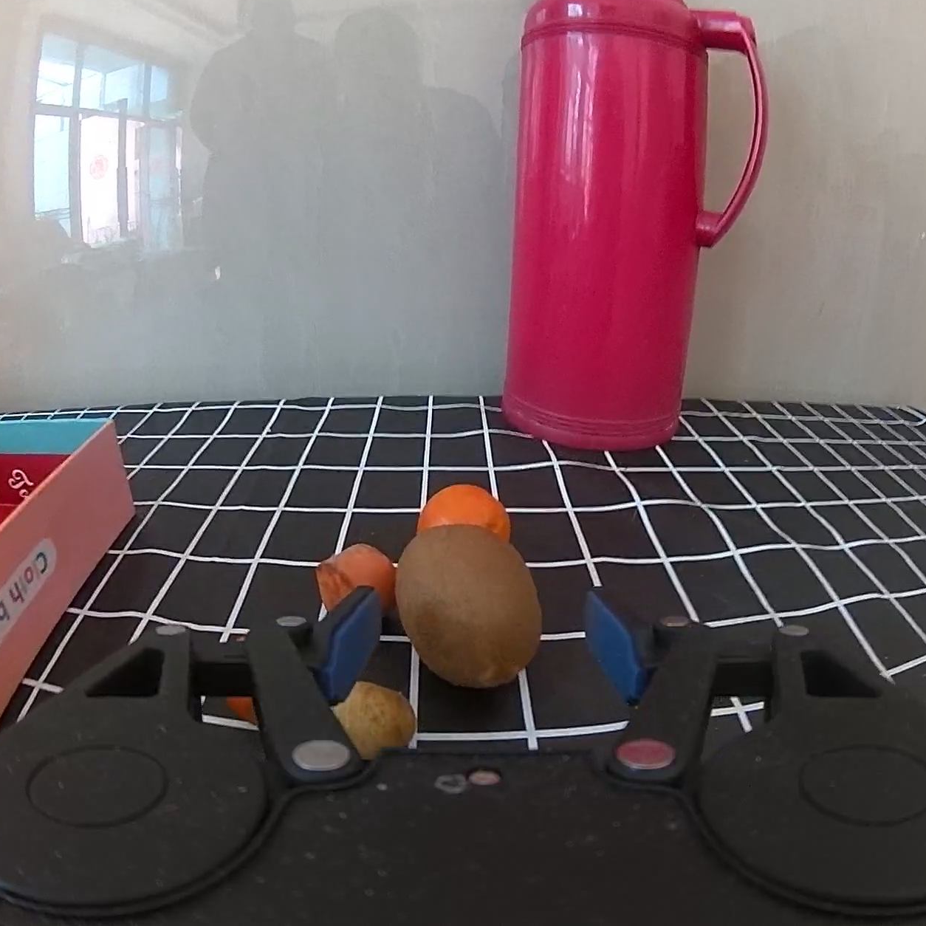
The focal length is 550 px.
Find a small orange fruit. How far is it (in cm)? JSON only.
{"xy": [463, 503], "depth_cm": 22.1}
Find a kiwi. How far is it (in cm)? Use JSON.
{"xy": [467, 600], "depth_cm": 17.0}
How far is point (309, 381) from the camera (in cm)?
44.9
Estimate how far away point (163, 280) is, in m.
0.399
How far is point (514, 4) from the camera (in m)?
0.321
